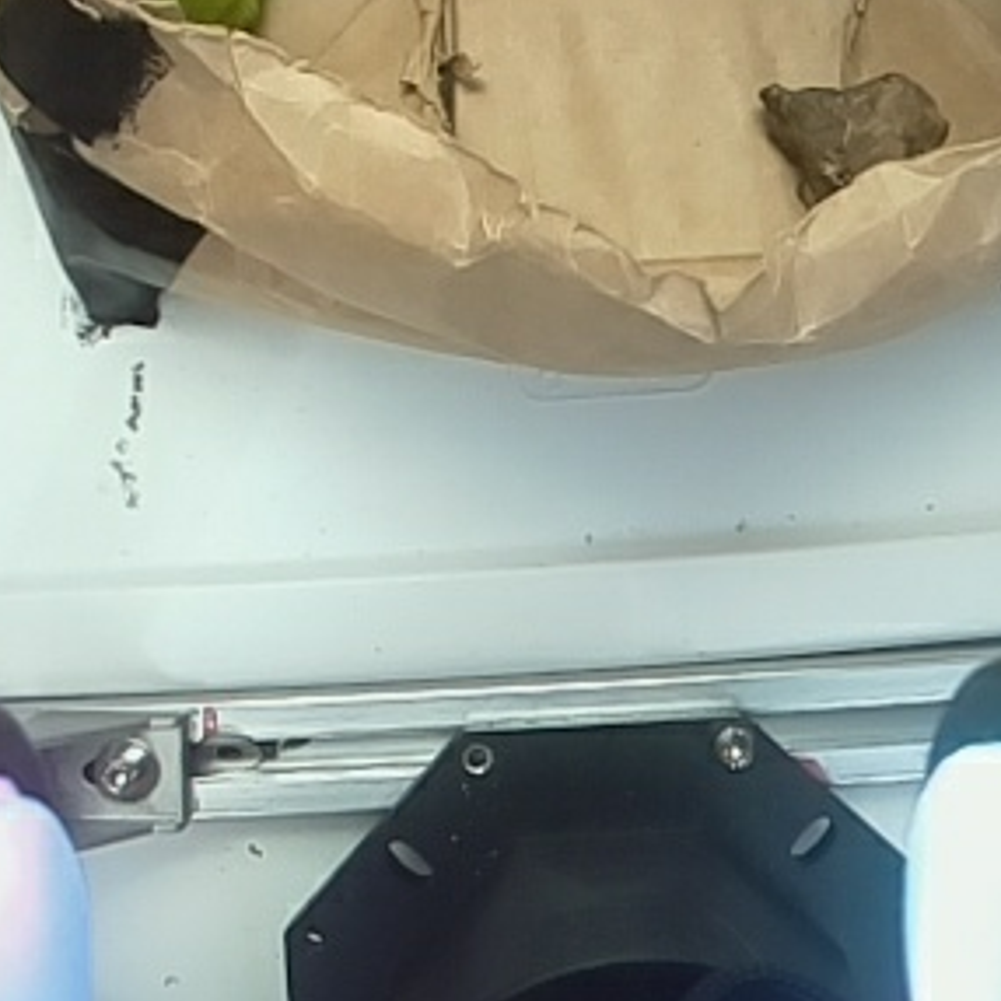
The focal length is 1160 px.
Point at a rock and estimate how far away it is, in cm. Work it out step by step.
Pixel: (852, 127)
Opposite edges: (780, 149), (917, 87)
Span in the image = √((917 − 780)² + (149 − 87)²) = 150 px
True span ≈ 3.4 cm
Depth = focal length × true span ÷ span in the image = 1160 × 3.4 ÷ 150 = 26.3 cm
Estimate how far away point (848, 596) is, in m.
0.287
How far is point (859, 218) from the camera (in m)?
0.166
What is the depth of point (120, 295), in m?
0.289
